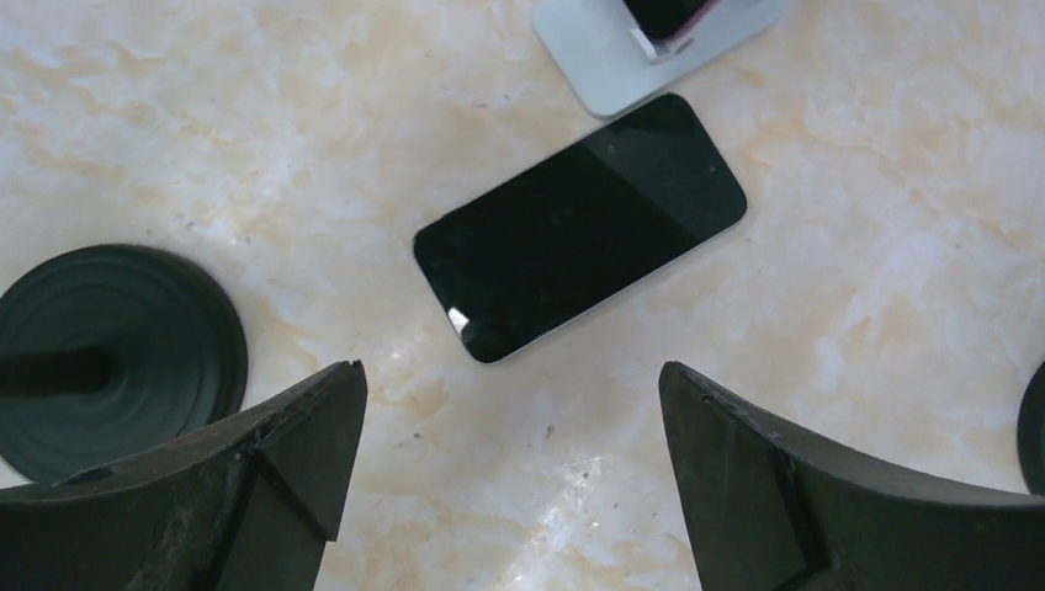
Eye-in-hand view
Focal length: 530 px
Before I go further, how long is the phone near (528, 255)?
(A) 2.9 inches
(B) 11.3 inches
(C) 5.7 inches
(D) 22.6 inches
(C) 5.7 inches
The phone near (528, 255): how wide?
(A) 4.7 inches
(B) 2.7 inches
(C) 8.1 inches
(B) 2.7 inches
Depth to the phone near (528, 255), please.
(A) 5.7 inches
(B) 9.6 inches
(C) 3.4 inches
(D) 2.0 inches
(B) 9.6 inches
Work out how far the white stand is from the camera's viewpoint.
(A) 9.9 inches
(B) 6.8 inches
(A) 9.9 inches
